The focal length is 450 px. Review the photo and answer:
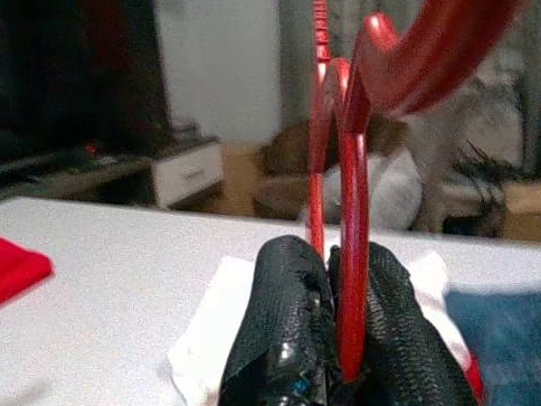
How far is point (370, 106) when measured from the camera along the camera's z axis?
0.246 feet

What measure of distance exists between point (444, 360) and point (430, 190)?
1.29 m

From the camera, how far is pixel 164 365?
0.45 metres

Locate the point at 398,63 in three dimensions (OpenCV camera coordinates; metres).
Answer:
(0.017, -0.019, 0.062)

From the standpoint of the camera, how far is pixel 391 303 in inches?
2.75

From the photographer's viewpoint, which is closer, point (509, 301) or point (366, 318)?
point (366, 318)

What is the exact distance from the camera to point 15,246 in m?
0.68

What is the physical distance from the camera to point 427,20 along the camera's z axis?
61mm

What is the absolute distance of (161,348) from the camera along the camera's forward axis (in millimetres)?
473

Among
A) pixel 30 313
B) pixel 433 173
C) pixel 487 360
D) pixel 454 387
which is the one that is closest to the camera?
pixel 454 387

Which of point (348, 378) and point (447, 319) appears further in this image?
point (447, 319)

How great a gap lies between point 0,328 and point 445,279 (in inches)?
19.92

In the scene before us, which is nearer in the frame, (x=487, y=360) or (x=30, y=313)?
(x=487, y=360)

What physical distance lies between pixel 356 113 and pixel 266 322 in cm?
3.6

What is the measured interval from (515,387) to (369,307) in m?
0.28

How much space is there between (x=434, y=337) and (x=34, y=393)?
0.46m

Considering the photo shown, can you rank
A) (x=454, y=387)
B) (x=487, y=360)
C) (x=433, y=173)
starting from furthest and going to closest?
1. (x=433, y=173)
2. (x=487, y=360)
3. (x=454, y=387)

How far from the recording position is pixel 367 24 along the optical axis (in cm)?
7.2

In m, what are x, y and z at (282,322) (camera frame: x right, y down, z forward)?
(0.002, 0.017, 0.064)

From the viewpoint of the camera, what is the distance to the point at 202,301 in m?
0.55

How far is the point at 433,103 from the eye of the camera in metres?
0.06

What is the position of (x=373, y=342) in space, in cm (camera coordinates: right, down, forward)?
(1.5, 2.0, 6.4)
